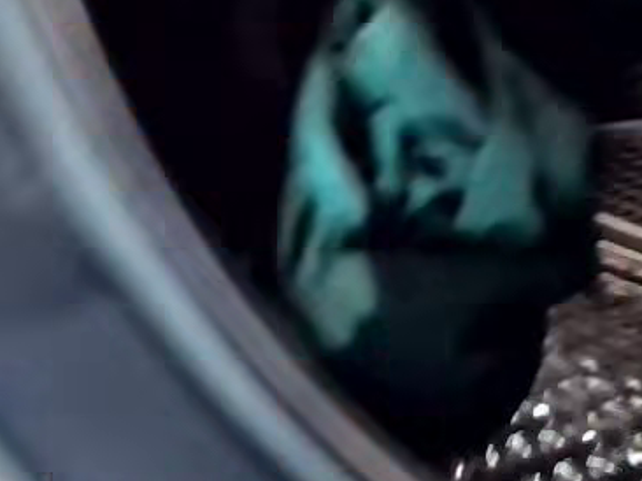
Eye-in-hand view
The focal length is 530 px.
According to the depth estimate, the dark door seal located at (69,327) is 7.4cm from the camera.
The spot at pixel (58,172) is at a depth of 7.8cm.
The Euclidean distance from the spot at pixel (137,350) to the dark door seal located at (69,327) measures 1.0cm.
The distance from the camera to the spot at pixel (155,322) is 8.2cm.
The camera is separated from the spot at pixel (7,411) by 6.6cm.
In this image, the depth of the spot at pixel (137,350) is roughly 7.9cm.
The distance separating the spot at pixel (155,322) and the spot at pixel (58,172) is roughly 2.7cm.
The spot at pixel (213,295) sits 8.7cm from the camera.
